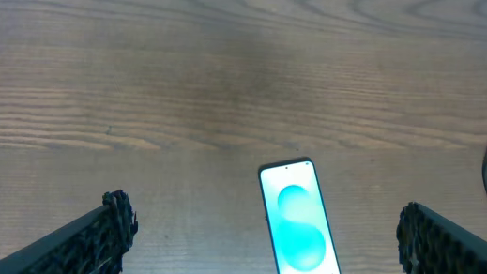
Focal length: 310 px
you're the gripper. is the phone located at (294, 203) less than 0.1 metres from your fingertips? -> no
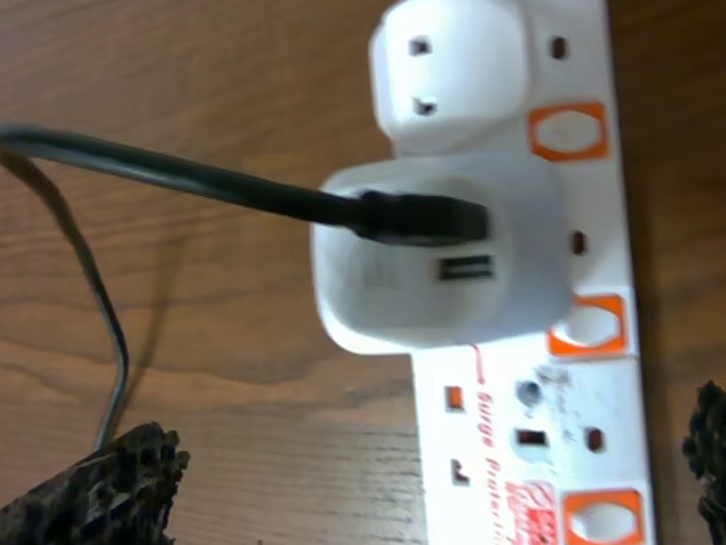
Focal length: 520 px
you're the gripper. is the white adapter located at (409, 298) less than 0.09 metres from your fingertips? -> yes
